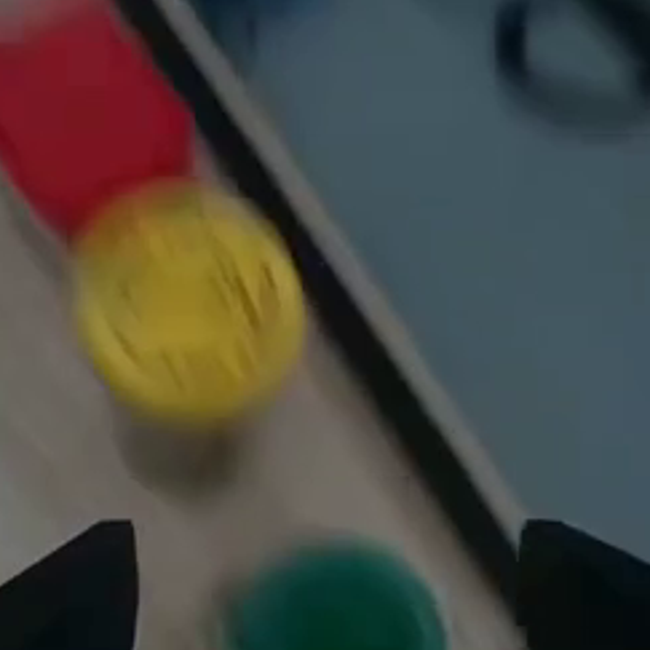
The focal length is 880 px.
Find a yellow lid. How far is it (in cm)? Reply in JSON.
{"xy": [193, 325], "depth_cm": 17.3}
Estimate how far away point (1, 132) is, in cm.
20.6
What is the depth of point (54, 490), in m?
0.28
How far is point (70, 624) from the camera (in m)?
0.08
